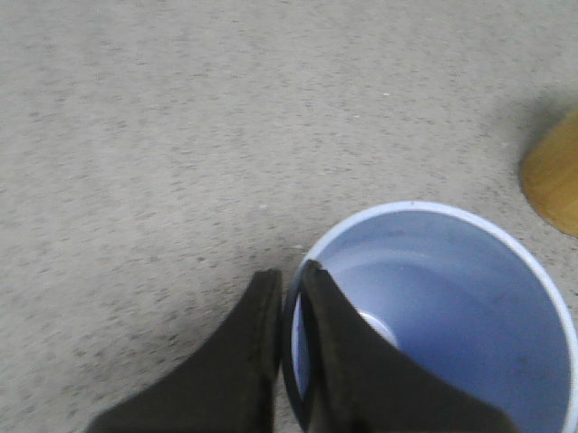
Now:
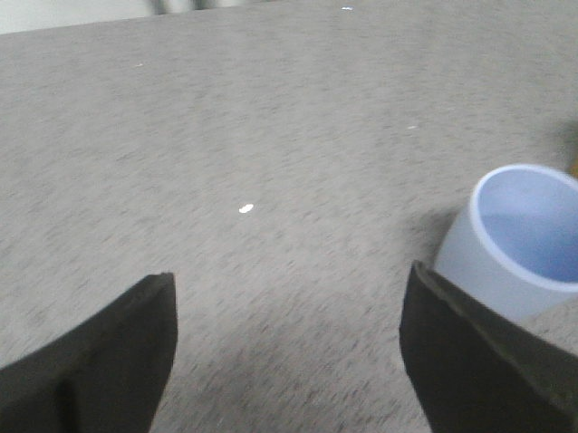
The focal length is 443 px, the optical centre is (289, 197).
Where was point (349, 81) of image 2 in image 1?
[264, 63]
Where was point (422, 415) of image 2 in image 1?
out of view
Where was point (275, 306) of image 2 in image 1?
hidden
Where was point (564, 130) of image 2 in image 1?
[519, 113]
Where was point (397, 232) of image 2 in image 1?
hidden
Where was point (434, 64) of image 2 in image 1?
[368, 35]
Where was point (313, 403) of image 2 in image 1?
out of view
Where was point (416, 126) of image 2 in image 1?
[344, 120]
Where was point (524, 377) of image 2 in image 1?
on the gripper
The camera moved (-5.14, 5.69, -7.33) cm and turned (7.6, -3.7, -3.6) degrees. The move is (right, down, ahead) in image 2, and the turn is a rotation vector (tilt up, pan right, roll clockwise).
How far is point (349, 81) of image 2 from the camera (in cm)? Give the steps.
Match in image 1: (264, 63)
Lens distortion: small
Corrected for the turn = (264, 63) rotated by (-7.6, 3.7, 3.6) degrees = (299, 125)
Disparity in x = 299 - 349 = -50 px
Pixels from centre = 299 - 289 = 10 px
Depth = (focal length * move right - pixels from centre * move ahead) / disparity = (443 * (-5.14) - 10 * (-7.33)) / (-50) = (-2277.02 - (-73.3)) / (-50) = -2203.72 / (-50) = 44.1 cm
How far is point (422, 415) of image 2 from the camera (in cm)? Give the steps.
Match in image 1: out of view, so can't triangulate
Estimated depth ~ 28.2 cm
